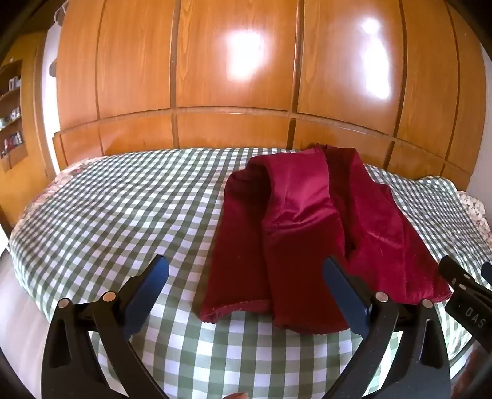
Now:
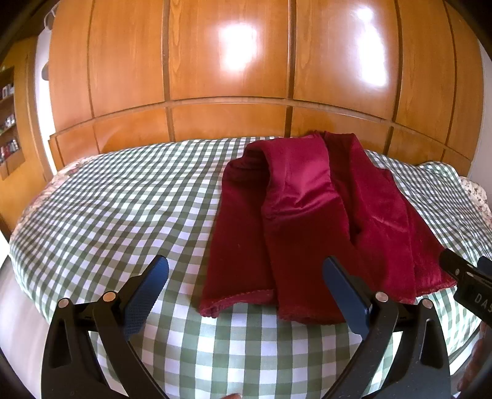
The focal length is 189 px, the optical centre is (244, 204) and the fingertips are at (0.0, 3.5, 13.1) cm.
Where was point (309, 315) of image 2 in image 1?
[303, 325]
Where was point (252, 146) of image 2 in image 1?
[255, 161]
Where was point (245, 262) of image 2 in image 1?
[244, 272]
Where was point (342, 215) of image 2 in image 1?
[338, 231]
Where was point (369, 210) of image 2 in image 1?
[365, 226]
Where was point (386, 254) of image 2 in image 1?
[378, 270]
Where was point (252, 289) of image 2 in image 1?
[250, 299]
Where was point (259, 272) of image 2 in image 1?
[257, 282]
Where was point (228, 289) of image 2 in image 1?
[227, 298]
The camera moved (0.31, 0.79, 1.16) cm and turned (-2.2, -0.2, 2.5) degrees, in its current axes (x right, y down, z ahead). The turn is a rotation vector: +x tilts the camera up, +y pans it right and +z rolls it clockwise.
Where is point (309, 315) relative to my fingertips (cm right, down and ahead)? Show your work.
Same point in image 1: (303, 325)
Lens distortion: too large to triangulate
Depth by eye ≈ 13.5 cm
Right of the camera ≈ 5.6 cm
Down from the camera ≈ 9.5 cm
From the fingertips = (right, down, depth) − fingertips = (5.6, 9.5, 13.5) − (0.0, 3.5, 13.1) = (5.6, 6.0, 0.4) cm
Is that point where the fingertips would close? no
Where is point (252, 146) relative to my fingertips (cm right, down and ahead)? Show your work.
Same point in image 1: (255, 161)
Lens distortion: small
Corrected for the turn = (255, 161) rotated by (2.2, 0.2, -2.5) degrees = (254, 153)
Parallax in y = 153 − 146 = 7 px, too small to triangulate
Depth by eye ≈ 28.2 cm
Right of the camera ≈ 1.2 cm
Down from the camera ≈ -9.0 cm
From the fingertips = (right, down, depth) − fingertips = (1.2, -9.0, 28.2) − (0.0, 3.5, 13.1) = (1.2, -12.5, 15.1) cm
Is that point where the fingertips would close? no
